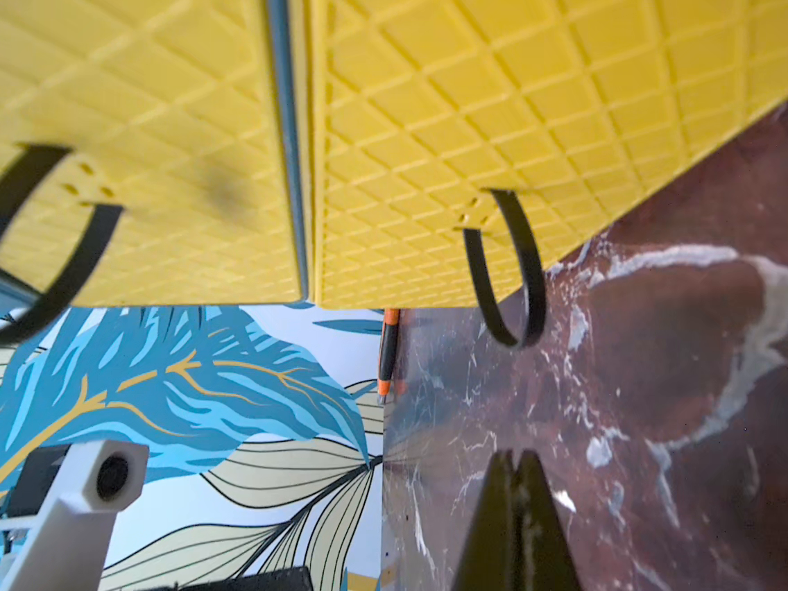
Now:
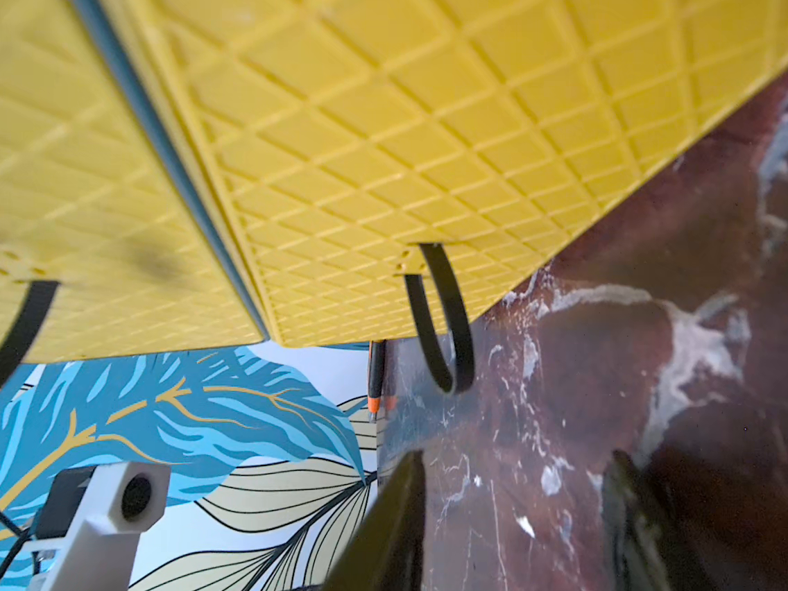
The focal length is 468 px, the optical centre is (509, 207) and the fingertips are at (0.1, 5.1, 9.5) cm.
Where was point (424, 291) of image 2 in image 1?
[482, 248]
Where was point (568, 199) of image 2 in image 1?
[660, 144]
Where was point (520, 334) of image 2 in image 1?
[567, 305]
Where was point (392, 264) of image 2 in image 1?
[457, 214]
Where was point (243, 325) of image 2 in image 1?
[286, 279]
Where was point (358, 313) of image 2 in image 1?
[405, 272]
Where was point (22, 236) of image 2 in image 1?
[103, 144]
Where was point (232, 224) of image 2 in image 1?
[315, 147]
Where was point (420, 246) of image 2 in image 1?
[492, 193]
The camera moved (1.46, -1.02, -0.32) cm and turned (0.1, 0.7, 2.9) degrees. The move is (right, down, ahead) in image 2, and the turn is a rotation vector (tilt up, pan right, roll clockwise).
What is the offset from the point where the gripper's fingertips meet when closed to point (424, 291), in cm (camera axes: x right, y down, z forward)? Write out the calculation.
Same point in image 1: (482, 248)
Lens distortion: small
Without the rotation = (482, 248) rotated by (-0.1, -0.7, -2.9) degrees = (478, 250)
Disparity in x = 478 - 424 = 54 px
Pixels from centre = 478 - 509 = -31 px
Depth = (focal length · move right - pixels from centre · move ahead) / disparity = (468 · 1.46 - (-31) · (-0.32)) / 54 = (683.28 - 9.92) / 54 = 673.36 / 54 = 12.5 cm
Right of the camera = (x - centre x) · depth / focal length = (424 - 509) · 12.5 / 468 = -2.3 cm
Down from the camera = (y - centre y) · depth / focal length = (291 - 207) · 12.5 / 468 = 2.2 cm
From the fingertips = (right, down, depth) - fingertips = (-2.3, 2.2, 12.5) - (0.1, 5.1, 9.5) = (-2.4, -2.9, 3.0) cm
Between the fingers? no
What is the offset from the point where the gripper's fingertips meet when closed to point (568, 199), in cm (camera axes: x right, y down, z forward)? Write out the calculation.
Same point in image 1: (660, 144)
Lens distortion: small
Without the rotation = (660, 144) rotated by (-0.1, -0.7, -2.9) degrees = (650, 138)
Disparity in x = 650 - 568 = 82 px
Pixels from centre = 650 - 509 = 141 px
Depth = (focal length · move right - pixels from centre · move ahead) / disparity = (468 · 1.46 - 141 · (-0.32)) / 82 = (683.28 - (-45.12)) / 82 = 728.4 / 82 = 8.9 cm
Right of the camera = (x - centre x) · depth / focal length = (568 - 509) · 8.9 / 468 = 1.1 cm
Down from the camera = (y - centre y) · depth / focal length = (199 - 207) · 8.9 / 468 = -0.2 cm
From the fingertips = (right, down, depth) - fingertips = (1.1, -0.2, 8.9) - (0.1, 5.1, 9.5) = (1.0, -5.3, -0.6) cm
Between the fingers? no
